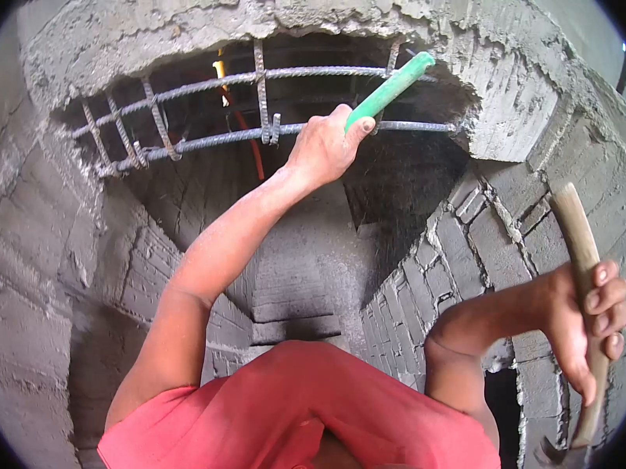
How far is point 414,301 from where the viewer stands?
1320mm

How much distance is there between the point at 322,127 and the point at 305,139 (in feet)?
0.095

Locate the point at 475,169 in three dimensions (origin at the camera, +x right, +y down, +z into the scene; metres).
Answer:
(0.571, -0.223, 0.675)

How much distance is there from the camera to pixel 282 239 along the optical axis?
3.149m

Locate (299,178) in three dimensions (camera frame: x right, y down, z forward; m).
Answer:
(-0.017, -0.072, 0.301)

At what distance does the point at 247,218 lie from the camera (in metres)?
0.301

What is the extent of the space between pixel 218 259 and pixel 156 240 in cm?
43.1

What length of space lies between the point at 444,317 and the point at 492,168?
0.571 m

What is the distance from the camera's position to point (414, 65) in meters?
0.227

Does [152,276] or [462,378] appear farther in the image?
[152,276]

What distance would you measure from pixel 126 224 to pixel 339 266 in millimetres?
2620

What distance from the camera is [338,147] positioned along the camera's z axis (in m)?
0.291

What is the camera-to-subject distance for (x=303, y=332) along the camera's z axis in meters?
1.763

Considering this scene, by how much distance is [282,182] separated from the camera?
0.302 metres

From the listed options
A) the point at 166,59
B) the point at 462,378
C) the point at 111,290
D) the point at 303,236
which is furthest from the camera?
the point at 303,236

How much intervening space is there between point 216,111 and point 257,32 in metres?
1.278

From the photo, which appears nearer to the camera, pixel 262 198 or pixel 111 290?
pixel 262 198

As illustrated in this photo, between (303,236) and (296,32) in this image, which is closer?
(296,32)

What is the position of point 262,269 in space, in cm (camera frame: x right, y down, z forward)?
(-55.3, 38.9, 258.5)

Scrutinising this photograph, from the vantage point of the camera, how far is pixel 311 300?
2170 mm

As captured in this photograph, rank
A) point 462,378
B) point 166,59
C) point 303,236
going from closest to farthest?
point 166,59, point 462,378, point 303,236

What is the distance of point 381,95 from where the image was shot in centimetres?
26.4

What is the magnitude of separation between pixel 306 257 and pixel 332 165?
2.645 m
